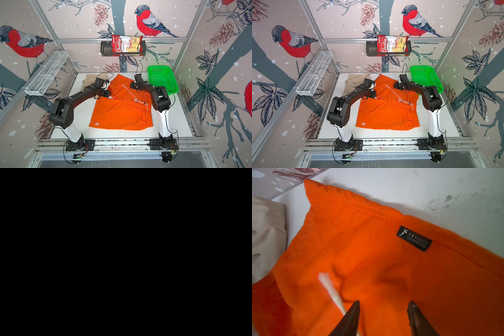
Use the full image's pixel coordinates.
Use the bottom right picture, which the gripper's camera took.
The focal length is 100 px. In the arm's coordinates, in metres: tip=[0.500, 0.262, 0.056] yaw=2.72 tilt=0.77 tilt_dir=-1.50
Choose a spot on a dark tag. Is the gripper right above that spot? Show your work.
Dark tag: at (414, 239)
Going straight down, the gripper lands at: (390, 299)
Error right in the picture ~ 0.032 m
Error up in the picture ~ 0.066 m
Picture right, in the arm's axes = (cos(yaw), sin(yaw)) = (cos(2.72), sin(2.72)) = (-0.912, 0.409)
Picture up, in the arm's axes = (-sin(yaw), cos(yaw)) = (-0.409, -0.912)
Move = error right * picture right + error up * picture up = 0.032 * (-0.912, 0.409) + 0.066 * (-0.409, -0.912) = (-0.056, -0.047) m
Goal = tip + move = (0.500, 0.262) + (-0.056, -0.047) = (0.444, 0.215) m
Distance to move = sqrt((-0.056)**2 + (-0.047)**2) = 0.073 m
Lined up (within 0.02 m)? 0.073 >= 0.02, so no
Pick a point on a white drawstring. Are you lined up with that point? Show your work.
White drawstring: at (331, 286)
Going straight down, the gripper lands at: (390, 299)
Error right in the picture ~ -0.092 m
Error up in the picture ~ 0.010 m
Picture right, in the arm's axes = (cos(yaw), sin(yaw)) = (cos(2.72), sin(2.72)) = (-0.912, 0.409)
Picture up, in the arm's axes = (-sin(yaw), cos(yaw)) = (-0.409, -0.912)
Move = error right * picture right + error up * picture up = -0.092 * (-0.912, 0.409) + 0.010 * (-0.409, -0.912) = (0.080, -0.047) m
Goal = tip + move = (0.500, 0.262) + (0.080, -0.047) = (0.580, 0.215) m
Distance to move = sqrt(0.080**2 + (-0.047)**2) = 0.093 m
Lined up (within 0.02 m)? 0.093 >= 0.02, so no
